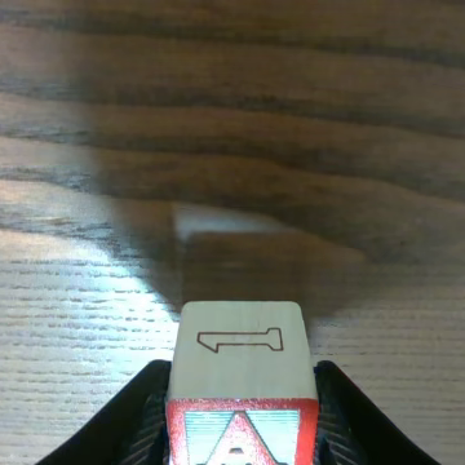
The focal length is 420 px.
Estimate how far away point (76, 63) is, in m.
0.08
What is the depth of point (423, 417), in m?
0.13
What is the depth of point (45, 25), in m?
0.07
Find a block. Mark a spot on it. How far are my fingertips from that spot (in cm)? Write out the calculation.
Where the fingertips would meet: at (233, 382), depth: about 9.5 cm
Block: at (242, 398), depth: about 7.8 cm
Ahead = object depth - fingertip depth = 7.8 - 9.5 = -1.7 cm
Right of the fingertips: about 0.2 cm
Down from the fingertips: about -0.3 cm
Straight-line distance = sqrt(ahead^2 + right^2 + down^2) = sqrt((-1.7)^2 + 0.2^2 + (-0.3)^2) = 1.7 cm
